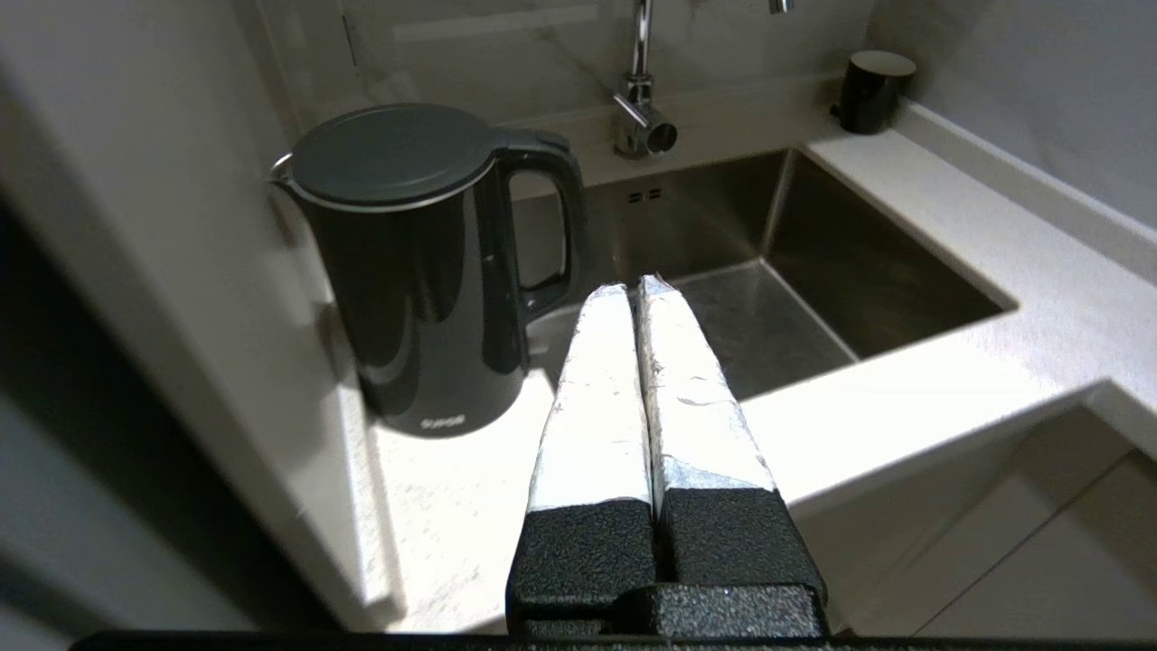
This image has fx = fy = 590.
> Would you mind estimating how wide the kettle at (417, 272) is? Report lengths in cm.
Close to 18.8cm.
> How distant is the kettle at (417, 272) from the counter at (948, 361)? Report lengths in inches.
Estimated: 19.9in.
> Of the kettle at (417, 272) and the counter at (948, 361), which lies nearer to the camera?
It looks like the kettle is nearer.
